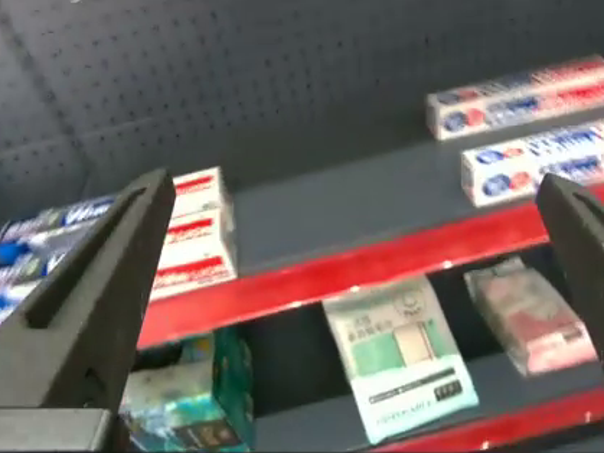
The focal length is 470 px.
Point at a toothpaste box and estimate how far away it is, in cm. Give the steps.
Pixel: (570, 87)
Edges: (519, 73), (529, 121)
Size in pixels = sqrt((529 - 519)^2 + (121 - 73)^2) = 49 px
Real size: about 5.6 cm
Depth = focal length * real size / size in pixels = 470 * 5.6 / 49 = 53.7 cm
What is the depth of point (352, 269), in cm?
43.4
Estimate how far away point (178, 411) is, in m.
0.587
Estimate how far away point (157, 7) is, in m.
0.562
